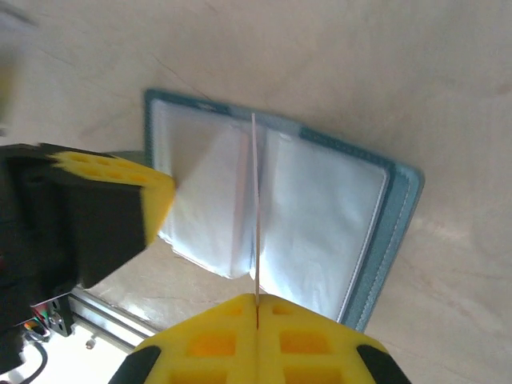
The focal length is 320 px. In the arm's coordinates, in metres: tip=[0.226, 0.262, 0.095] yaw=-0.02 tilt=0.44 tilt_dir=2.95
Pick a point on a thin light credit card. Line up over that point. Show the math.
Thin light credit card: pixel (256, 200)
Spot straight below the gripper: (313, 221)
Error right in the picture ~ -0.033 m
Error up in the picture ~ 0.001 m
Picture right, in the arm's axes = (cos(yaw), sin(yaw)) = (cos(-0.02), sin(-0.02)) = (1.000, -0.020)
Picture up, in the arm's axes = (-sin(yaw), cos(yaw)) = (0.020, 1.000)
Move = error right * picture right + error up * picture up = -0.033 * (1.000, -0.020) + 0.001 * (0.020, 1.000) = (-0.033, 0.002) m
Target = tip + move = (0.226, 0.262) + (-0.033, 0.002) = (0.193, 0.264) m
Length of the move = sqrt((-0.033)**2 + 0.002**2) = 0.033 m
Lined up to begin with (within 0.02 m)? 0.033 >= 0.02, so no
